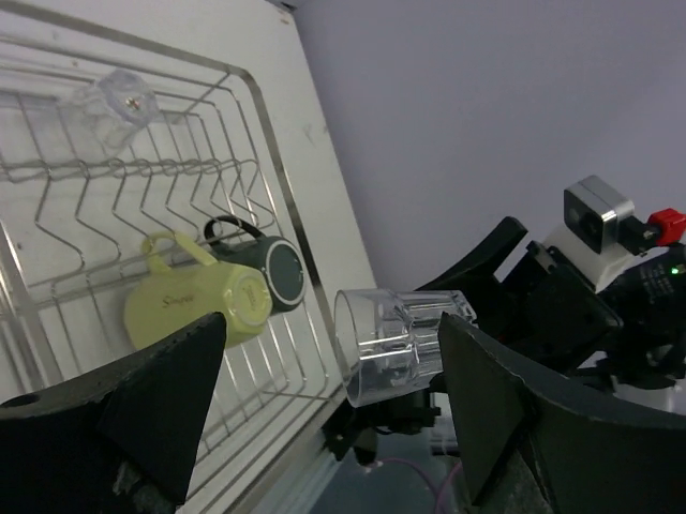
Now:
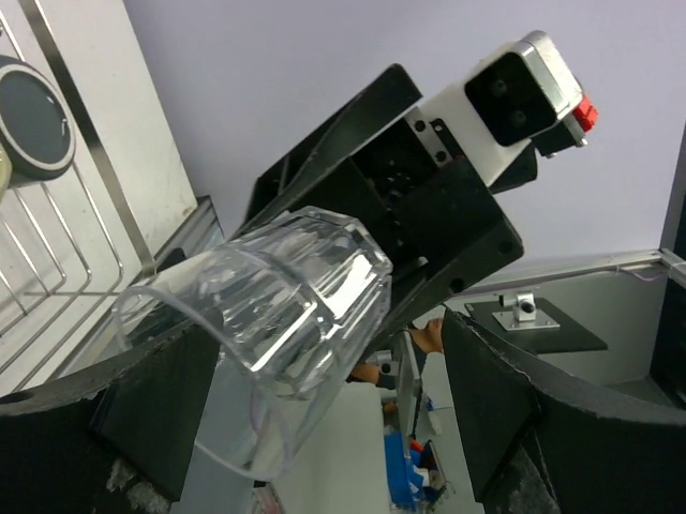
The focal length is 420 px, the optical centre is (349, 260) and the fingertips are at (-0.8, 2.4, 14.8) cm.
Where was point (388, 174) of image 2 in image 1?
[527, 290]
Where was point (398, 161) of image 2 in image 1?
[534, 281]
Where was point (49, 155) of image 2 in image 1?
[291, 295]
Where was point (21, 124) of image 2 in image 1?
[279, 277]
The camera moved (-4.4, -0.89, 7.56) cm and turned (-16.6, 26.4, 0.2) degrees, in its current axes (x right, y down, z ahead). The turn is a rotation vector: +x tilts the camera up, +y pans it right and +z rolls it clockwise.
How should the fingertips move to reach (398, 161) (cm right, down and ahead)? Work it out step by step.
In image 1: (534, 281)
Lens distortion: small
With the camera's turn undone = (534, 281) rotated by (16.6, -26.4, -0.2) degrees = (330, 158)
Disparity in x = 330 − 398 = -68 px
Pixels from centre = 330 − 349 = -19 px
Depth = (focal length × move right − pixels from centre × move ahead) / disparity = (420 × (-4.4) − (-19) × 7.56) / (-68) = (-1848 − (-143.64)) / (-68) = -1704.36 / (-68) = 25.1 cm
Right of the camera = (x − centre x) × depth / focal length = (398 − 349) × 25.1 / 420 = 2.9 cm
Down from the camera = (y − centre y) × depth / focal length = (161 − 260) × 25.1 / 420 = -5.9 cm
Offset = (right, down, depth) − fingertips = (2.9, -5.9, 25.1) − (-0.8, 2.4, 14.8) = (3.7, -8.3, 10.3) cm
Would closing now pinch that exact spot? no
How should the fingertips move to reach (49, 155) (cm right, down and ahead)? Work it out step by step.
In image 1: (291, 295)
Lens distortion: small, but the shift is too small to rely on once the turn is undone
Depth ≈ 29.3 cm
Right of the camera ≈ -21.3 cm
Down from the camera ≈ -7.4 cm
Offset = (right, down, depth) − fingertips = (-21.3, -7.4, 29.3) − (-0.8, 2.4, 14.8) = (-20.5, -9.8, 14.5) cm
Would closing now pinch that exact spot? no
